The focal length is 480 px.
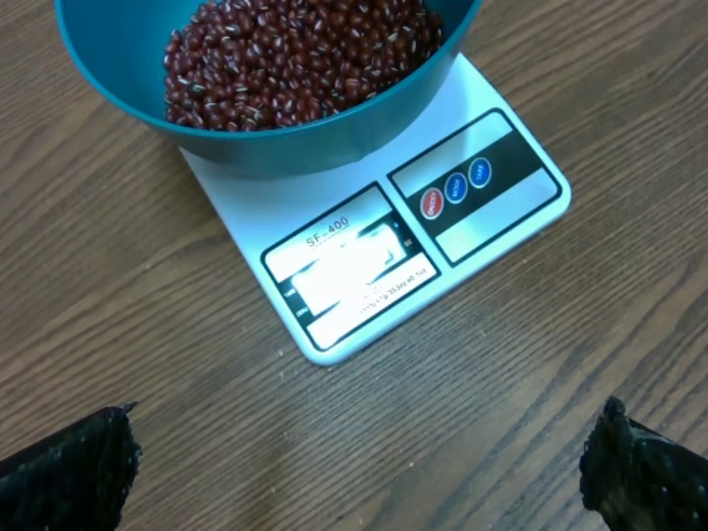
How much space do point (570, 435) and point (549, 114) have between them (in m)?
0.17

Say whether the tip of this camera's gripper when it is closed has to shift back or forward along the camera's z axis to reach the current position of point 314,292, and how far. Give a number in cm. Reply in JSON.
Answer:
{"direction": "forward", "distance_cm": 13.1}

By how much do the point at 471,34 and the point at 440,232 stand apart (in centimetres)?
13.5

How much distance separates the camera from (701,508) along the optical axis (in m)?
0.07

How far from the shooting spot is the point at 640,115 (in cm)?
25.3

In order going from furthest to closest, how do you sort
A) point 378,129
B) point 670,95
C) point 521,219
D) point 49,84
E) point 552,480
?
point 49,84 > point 670,95 > point 521,219 > point 552,480 > point 378,129

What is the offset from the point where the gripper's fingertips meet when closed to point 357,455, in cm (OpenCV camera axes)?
(0.0, 5.2, 12.2)

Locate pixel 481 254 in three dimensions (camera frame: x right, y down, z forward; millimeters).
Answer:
(60, -5, 225)

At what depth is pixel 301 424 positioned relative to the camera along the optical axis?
0.736 feet

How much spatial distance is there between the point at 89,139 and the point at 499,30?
0.25 m

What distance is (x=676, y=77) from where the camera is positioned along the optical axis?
0.847 ft

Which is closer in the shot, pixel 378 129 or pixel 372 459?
pixel 378 129

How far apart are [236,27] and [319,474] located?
8.31 inches

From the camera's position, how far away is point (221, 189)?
24.5 centimetres

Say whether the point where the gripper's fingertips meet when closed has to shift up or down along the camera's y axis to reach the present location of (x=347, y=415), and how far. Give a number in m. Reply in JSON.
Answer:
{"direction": "down", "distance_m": 0.036}

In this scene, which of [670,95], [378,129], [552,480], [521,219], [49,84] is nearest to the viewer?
[378,129]

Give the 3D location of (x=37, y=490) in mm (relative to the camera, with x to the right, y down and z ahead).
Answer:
(-46, 33, 71)

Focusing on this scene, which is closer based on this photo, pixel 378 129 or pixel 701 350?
pixel 378 129

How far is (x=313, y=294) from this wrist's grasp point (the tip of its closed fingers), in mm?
134

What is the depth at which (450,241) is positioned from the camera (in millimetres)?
227

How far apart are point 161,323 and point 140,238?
0.167 feet

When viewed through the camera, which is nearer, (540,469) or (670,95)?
(540,469)

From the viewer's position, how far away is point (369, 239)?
230 mm

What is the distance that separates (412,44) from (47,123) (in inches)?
8.97

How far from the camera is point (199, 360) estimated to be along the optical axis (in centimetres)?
23.9

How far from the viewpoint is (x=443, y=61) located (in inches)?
6.32

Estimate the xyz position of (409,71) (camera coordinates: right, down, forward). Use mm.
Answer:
(25, -86, 211)
